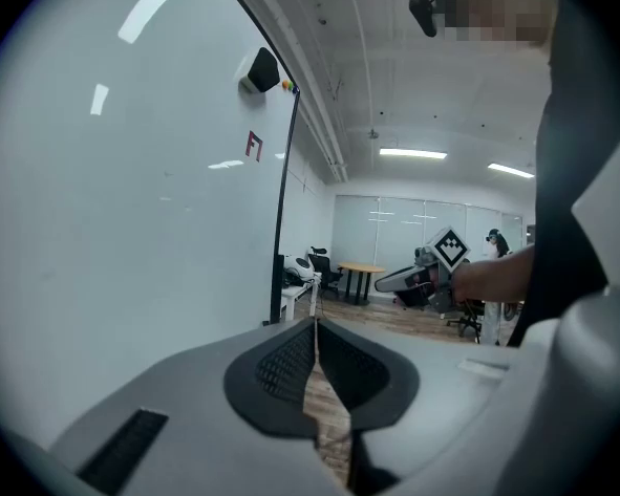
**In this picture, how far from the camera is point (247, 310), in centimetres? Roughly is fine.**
35 cm

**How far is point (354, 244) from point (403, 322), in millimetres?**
1914 mm

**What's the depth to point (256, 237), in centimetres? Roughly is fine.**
36 cm

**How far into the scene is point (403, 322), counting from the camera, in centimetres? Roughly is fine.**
225 cm

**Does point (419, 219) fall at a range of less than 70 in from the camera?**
no

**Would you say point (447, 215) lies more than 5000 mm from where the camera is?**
no

